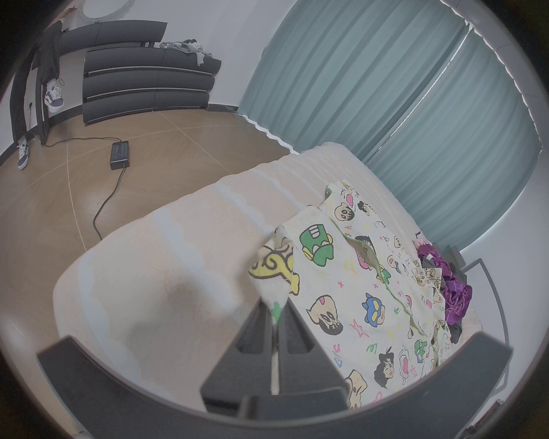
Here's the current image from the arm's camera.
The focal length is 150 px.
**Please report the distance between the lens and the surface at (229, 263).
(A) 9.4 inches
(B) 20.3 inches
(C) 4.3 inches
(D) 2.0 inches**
(C) 4.3 inches

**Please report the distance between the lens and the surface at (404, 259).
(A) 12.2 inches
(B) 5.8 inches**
(A) 12.2 inches

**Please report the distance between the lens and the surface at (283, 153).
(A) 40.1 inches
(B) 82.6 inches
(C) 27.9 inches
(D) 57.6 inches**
(D) 57.6 inches

